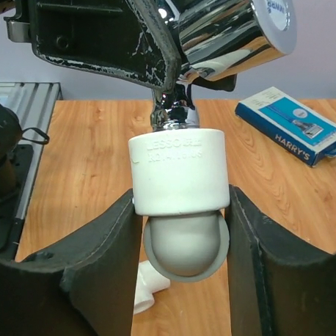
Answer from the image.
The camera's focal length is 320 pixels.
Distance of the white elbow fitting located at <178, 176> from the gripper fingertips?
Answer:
41 mm.
